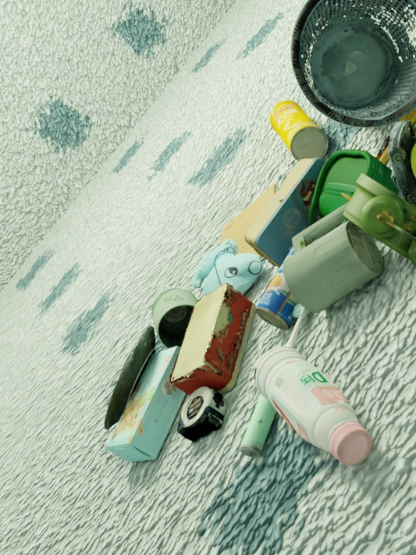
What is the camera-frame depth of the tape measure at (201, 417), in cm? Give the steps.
Edges: (199, 388), (199, 439)
Physical span across the line of sight ~ 7.0 cm
Apparent span = 439 - 388 = 51 px
Focal length ~ 720 px
Depth = focal length * physical span / apparent span = 720 * 7.0 / 51 = 98.8 cm
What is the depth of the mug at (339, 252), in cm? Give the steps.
Edges: (290, 292), (374, 239)
Physical span across the line of sight ~ 12.9 cm
Apparent span = sqrt((374 - 290)**2 + (292 - 239)**2) = 99 px
Depth = focal length * physical span / apparent span = 720 * 12.9 / 99 = 93.8 cm
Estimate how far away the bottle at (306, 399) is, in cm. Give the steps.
Edges: (263, 355), (366, 458)
Physical span across the line of sight ~ 15.9 cm
Apparent span = sqrt((366 - 263)**2 + (458 - 355)**2) = 146 px
Depth = focal length * physical span / apparent span = 720 * 15.9 / 146 = 78.4 cm
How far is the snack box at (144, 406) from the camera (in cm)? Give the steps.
Edges: (179, 348), (123, 459)
Physical span across the line of sight ~ 18.8 cm
Apparent span = sqrt((179 - 123)**2 + (459 - 348)**2) = 124 px
Depth = focal length * physical span / apparent span = 720 * 18.8 / 124 = 109.2 cm
